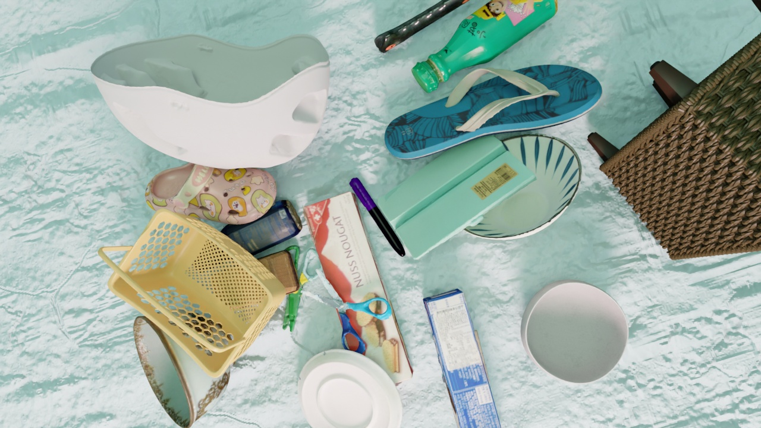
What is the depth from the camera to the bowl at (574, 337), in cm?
73.4
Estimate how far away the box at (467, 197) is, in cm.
72.9
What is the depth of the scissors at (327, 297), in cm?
73.8
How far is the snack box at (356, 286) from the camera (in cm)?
76.5
